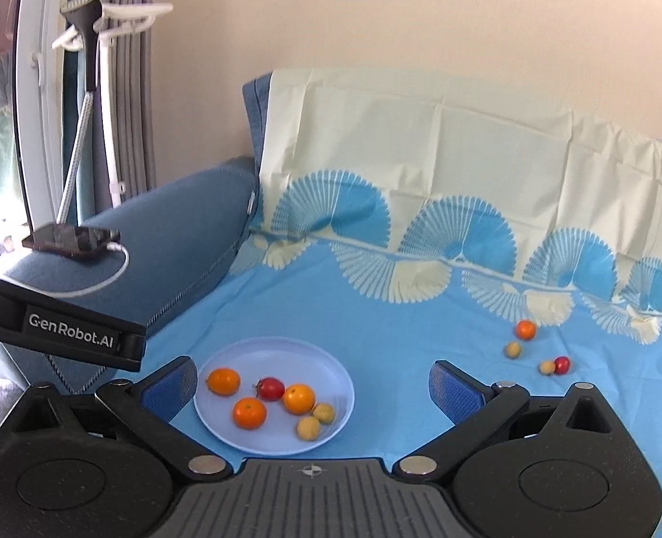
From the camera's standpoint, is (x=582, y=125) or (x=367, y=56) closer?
(x=582, y=125)

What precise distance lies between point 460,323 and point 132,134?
1027mm

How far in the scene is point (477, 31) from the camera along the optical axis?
67.1cm

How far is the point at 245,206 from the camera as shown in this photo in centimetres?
76.5

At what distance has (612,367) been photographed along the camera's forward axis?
1.572 ft

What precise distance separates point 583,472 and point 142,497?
7.7 cm

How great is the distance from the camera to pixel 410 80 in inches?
27.11

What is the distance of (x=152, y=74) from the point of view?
93.1cm

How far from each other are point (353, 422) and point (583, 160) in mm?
744

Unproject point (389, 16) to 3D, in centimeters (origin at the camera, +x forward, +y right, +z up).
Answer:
(72.0, 15.2, 62.5)

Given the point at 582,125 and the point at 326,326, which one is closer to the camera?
the point at 326,326

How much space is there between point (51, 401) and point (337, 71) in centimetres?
81.0

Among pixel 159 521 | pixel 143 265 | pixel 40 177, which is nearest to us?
pixel 159 521

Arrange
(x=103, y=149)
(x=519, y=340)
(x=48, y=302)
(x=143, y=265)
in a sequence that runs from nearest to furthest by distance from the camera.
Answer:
(x=48, y=302)
(x=143, y=265)
(x=519, y=340)
(x=103, y=149)

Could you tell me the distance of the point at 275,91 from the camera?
2.481ft

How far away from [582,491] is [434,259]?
0.73m

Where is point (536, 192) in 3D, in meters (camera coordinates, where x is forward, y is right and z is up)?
(0.693, 0.460, 0.173)

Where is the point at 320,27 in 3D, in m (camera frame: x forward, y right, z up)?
(0.778, -0.019, 0.625)

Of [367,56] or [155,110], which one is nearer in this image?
[367,56]

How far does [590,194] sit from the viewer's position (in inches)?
25.91

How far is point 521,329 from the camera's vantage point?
0.56 metres

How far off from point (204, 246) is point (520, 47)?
846mm

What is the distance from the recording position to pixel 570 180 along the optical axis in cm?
66.6
